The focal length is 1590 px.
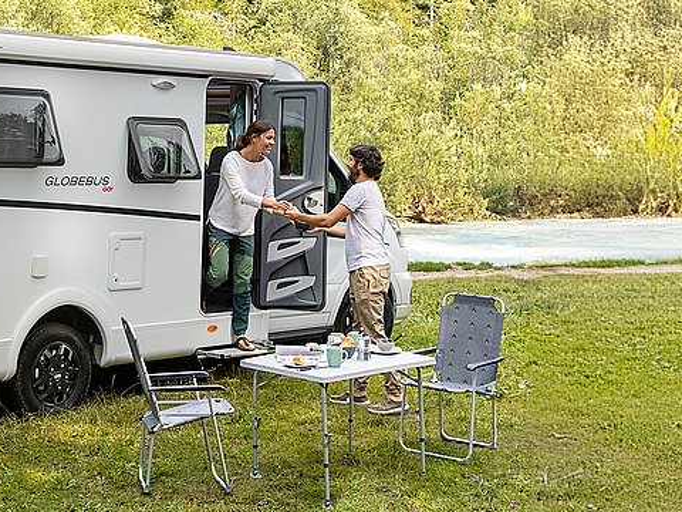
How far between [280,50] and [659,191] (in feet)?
18.7

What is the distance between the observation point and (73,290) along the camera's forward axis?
7.38m

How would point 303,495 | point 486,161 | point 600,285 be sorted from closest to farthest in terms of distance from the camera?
point 303,495 < point 600,285 < point 486,161

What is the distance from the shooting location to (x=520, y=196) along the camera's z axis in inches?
870

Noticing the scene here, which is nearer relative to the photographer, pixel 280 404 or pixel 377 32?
pixel 280 404

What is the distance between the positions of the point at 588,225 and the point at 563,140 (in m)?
1.93

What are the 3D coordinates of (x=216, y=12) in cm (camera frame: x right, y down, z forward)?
(-183, -358, 2344)

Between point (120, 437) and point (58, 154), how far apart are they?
1.31 meters

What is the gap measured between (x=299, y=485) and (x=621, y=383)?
3.01 m

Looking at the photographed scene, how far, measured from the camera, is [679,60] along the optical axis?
2341 cm

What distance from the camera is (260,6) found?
22339mm

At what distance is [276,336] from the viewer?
28.9 ft

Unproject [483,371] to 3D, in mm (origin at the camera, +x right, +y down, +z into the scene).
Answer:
(628, 509, 7006)

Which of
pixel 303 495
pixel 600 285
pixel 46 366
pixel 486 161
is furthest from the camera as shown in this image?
pixel 486 161

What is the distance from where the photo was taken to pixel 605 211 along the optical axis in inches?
875

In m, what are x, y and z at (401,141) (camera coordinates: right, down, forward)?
(0.81, -1.53, 21.37)

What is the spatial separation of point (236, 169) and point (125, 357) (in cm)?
109

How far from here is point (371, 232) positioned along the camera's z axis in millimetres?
7608

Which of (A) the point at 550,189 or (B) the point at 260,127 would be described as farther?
(A) the point at 550,189

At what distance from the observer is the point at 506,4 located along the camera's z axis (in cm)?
2385

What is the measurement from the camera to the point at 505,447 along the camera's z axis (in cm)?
723

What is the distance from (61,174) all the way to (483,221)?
14566mm

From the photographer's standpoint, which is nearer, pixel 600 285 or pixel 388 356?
pixel 388 356
